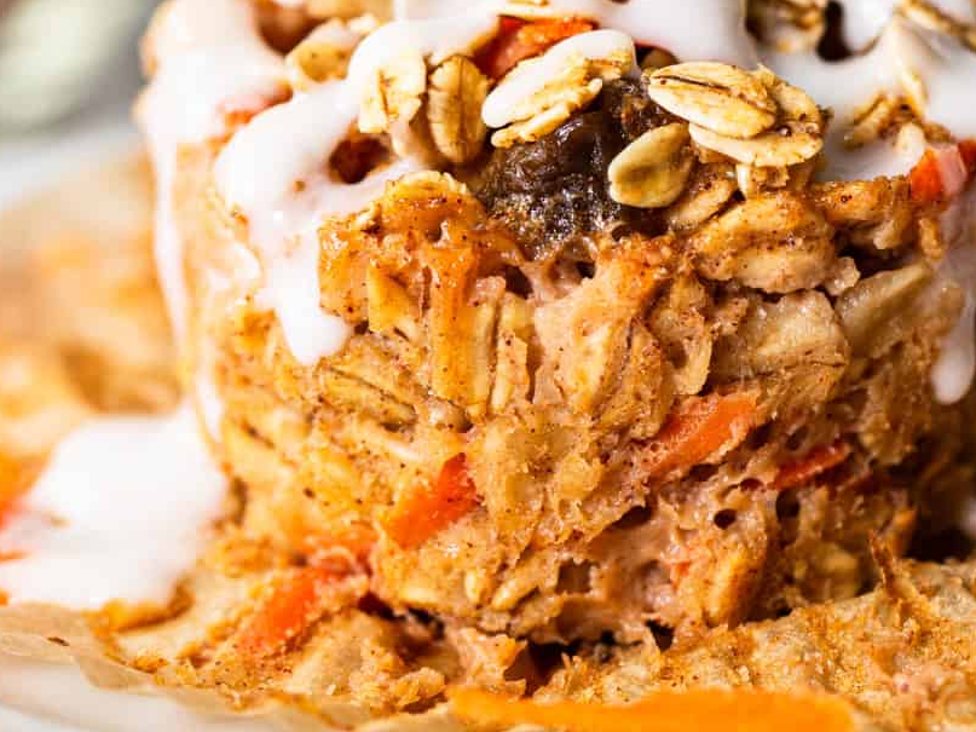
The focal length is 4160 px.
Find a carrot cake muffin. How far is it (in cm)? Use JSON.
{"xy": [607, 235], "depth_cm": 26.5}
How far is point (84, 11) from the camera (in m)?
0.452
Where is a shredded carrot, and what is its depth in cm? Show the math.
Pixel: (673, 715)
Edges: (455, 712), (852, 725)
Span in pixels = sqrt((852 - 455)^2 + (725 - 712)^2) = 397 px
Physical span ≈ 2.4 cm
Distance from the camera = focal length * physical span / span in pixels = 4160 * 2.4 / 397 = 25.1 cm
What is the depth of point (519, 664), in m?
0.266
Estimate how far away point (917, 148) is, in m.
0.272
